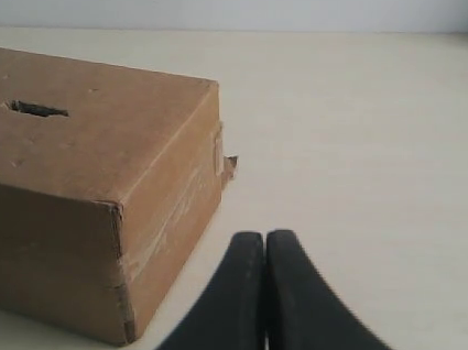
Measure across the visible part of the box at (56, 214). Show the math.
True size ≈ 16.5 cm
Edges: (41, 319), (80, 61)
Size in the image = √((80 − 41)² + (319 − 61)²) = 261 px
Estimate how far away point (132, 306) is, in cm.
29.4
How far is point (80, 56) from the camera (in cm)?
62.6
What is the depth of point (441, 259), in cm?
35.9
